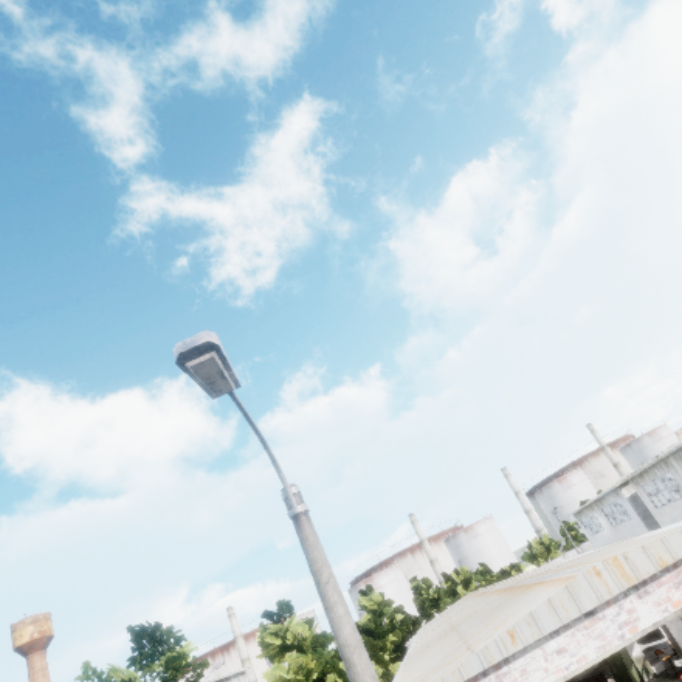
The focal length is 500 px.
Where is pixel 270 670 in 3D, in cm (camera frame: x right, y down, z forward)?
(-307, 1511, 2198)

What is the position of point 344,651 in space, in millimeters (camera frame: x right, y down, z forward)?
(79, 3838, 5831)

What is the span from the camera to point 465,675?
1064cm

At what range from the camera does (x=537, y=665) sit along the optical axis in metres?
10.6

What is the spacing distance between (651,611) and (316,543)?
9588 mm

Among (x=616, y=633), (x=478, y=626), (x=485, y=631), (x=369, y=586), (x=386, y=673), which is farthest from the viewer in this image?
(x=369, y=586)

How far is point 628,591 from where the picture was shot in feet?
36.1

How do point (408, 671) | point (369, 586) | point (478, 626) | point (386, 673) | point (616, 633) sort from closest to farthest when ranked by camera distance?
point (616, 633) → point (478, 626) → point (408, 671) → point (386, 673) → point (369, 586)

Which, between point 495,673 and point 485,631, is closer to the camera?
point 495,673

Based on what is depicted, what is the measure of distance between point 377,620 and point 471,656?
4298 cm

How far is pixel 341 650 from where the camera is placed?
5.86 metres

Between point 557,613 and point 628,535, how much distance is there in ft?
139

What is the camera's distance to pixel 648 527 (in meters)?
40.3

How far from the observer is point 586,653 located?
1056 centimetres

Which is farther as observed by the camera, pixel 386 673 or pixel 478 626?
pixel 386 673

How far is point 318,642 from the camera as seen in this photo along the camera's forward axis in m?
23.1

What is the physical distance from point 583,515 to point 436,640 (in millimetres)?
40167

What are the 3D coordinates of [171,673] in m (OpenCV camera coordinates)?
(-3.67, 7.43, 10.93)

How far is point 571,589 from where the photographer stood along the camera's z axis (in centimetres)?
1104

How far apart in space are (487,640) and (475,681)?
0.94 m

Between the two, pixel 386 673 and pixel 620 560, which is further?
pixel 386 673

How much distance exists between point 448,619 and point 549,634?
23.2m

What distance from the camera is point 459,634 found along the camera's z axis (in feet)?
56.0
